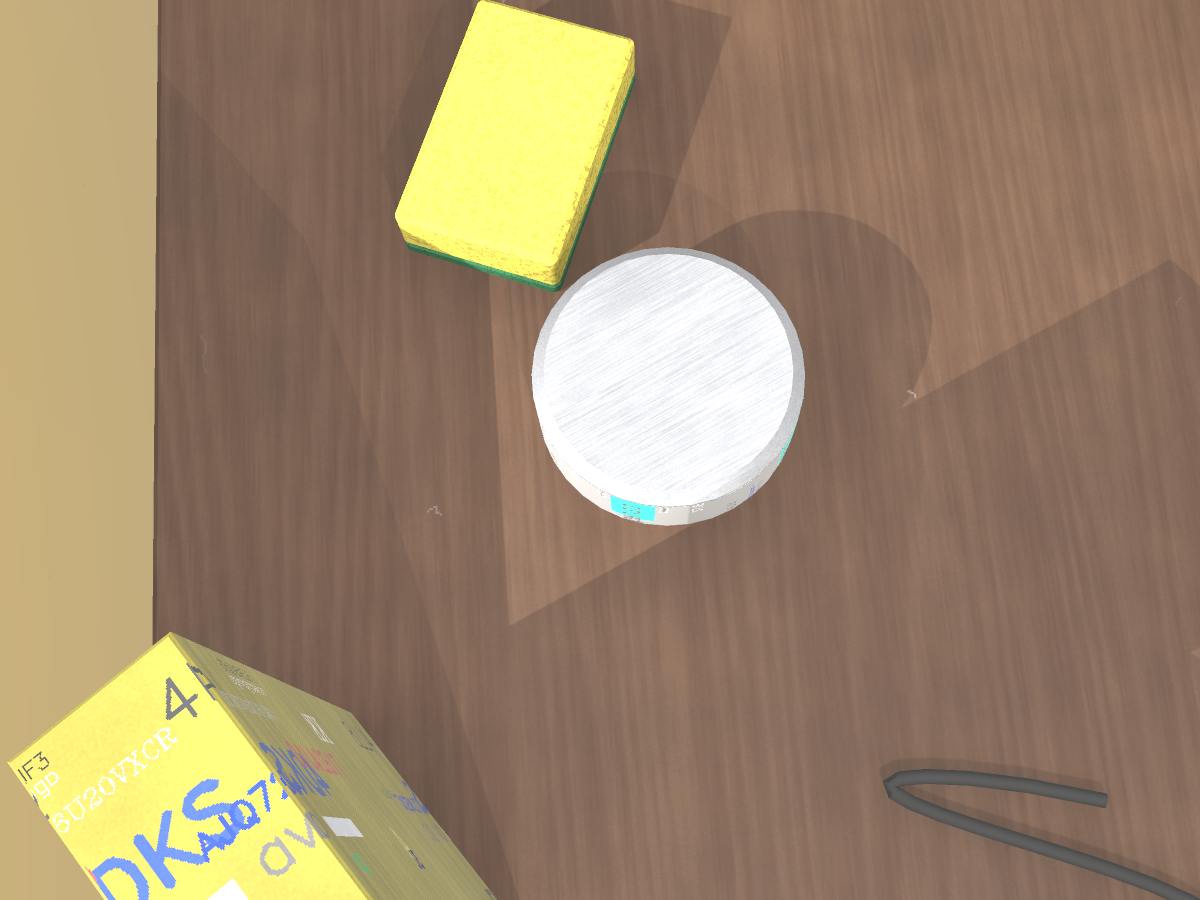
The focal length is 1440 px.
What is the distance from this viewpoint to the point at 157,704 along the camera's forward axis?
0.912ft

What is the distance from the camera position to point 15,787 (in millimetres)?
595

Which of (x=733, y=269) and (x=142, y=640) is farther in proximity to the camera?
(x=142, y=640)

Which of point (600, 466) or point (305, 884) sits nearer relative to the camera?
point (305, 884)

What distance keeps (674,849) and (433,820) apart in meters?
0.074

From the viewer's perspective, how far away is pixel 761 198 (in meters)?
0.496

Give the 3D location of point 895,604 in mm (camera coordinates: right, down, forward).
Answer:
(94, 49, 458)

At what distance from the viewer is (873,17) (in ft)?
1.685

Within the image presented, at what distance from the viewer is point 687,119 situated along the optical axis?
505 millimetres

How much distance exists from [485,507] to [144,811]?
21.0cm

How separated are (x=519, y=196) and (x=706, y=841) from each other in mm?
213

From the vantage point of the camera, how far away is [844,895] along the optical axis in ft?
1.426

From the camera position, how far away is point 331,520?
471 mm

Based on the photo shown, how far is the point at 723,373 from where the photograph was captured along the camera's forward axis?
0.443 m

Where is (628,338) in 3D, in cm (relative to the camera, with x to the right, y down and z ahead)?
(0.9, -3.5, 44.7)

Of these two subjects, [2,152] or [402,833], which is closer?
[402,833]

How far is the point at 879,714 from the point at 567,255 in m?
0.180
